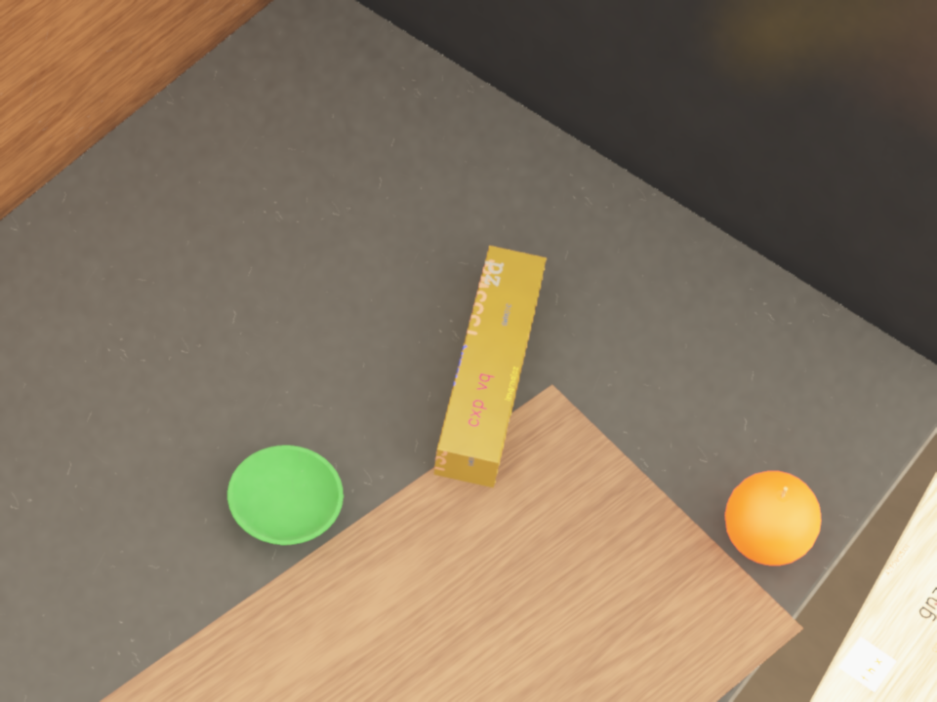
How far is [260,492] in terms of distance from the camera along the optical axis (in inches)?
54.49

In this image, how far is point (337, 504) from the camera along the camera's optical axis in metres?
1.367

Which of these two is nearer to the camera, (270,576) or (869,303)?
(270,576)

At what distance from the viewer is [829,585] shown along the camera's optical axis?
1.815 metres

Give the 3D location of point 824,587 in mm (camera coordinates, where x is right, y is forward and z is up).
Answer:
(335, 1822, -223)

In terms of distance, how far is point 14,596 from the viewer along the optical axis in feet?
4.347

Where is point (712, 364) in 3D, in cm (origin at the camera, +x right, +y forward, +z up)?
(18.8, 148.9, -1.0)

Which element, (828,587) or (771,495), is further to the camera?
(828,587)

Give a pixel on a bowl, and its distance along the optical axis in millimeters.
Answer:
[285,494], 1385 millimeters

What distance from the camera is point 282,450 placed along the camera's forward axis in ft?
4.559

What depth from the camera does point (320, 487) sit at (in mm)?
1388

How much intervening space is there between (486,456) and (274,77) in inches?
16.75

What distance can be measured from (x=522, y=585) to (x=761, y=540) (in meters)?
0.170

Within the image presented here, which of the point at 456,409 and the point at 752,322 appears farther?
the point at 752,322

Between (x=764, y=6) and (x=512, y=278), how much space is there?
276mm

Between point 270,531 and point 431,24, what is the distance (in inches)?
19.84

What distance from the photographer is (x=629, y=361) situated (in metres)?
1.484

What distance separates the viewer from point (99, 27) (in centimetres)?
148.7
